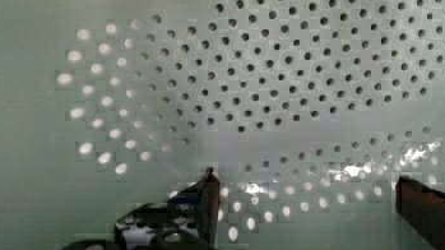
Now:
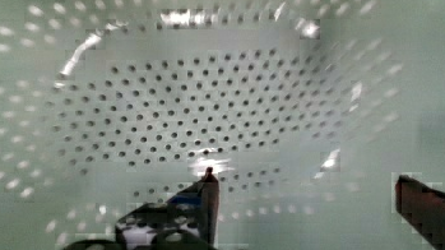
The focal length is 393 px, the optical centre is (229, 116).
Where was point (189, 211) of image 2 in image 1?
on the gripper
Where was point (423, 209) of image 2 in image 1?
on the gripper
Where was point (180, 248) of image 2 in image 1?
on the gripper
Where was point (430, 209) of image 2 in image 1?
on the gripper
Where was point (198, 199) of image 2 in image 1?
on the gripper
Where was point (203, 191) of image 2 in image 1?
on the gripper
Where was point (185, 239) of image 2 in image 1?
on the gripper
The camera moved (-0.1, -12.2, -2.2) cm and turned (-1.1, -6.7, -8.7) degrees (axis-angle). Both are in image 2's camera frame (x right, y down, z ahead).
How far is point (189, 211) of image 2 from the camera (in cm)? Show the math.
Same point in image 1: it moves with the camera, so can't triangulate
Estimated depth ≈ 12.2 cm
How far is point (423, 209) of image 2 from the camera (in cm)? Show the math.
Same point in image 1: it moves with the camera, so can't triangulate
Estimated depth ≈ 14.9 cm
